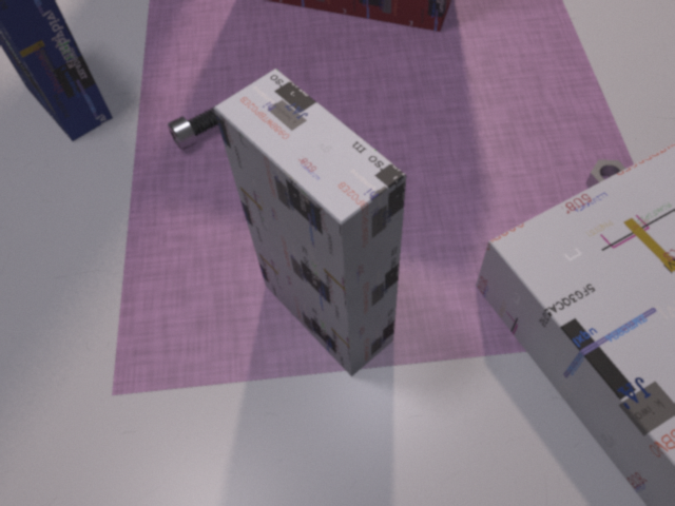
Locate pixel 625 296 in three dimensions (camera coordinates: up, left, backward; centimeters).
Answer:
(-2.6, -17.0, -37.6)

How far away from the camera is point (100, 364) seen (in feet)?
1.423

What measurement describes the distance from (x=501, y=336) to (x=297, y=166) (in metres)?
0.217

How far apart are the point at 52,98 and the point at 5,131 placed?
8.2cm

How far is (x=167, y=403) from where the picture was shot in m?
0.417

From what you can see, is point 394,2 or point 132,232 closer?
point 132,232

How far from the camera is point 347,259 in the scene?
295 mm

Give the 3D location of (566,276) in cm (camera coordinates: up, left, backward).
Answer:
(-1.4, -13.8, -38.5)

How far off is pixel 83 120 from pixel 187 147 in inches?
3.67

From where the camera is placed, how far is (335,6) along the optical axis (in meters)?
0.605

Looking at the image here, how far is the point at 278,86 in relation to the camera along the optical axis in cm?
31.1

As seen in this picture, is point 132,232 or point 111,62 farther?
point 111,62

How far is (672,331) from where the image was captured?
0.363 metres

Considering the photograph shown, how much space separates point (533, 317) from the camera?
1.291 ft

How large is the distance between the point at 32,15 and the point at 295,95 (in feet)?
0.839

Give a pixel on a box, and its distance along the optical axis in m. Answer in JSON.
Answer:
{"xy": [317, 215], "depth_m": 0.283}

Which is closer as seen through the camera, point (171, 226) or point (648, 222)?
point (648, 222)

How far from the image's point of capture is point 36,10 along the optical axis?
44.7cm
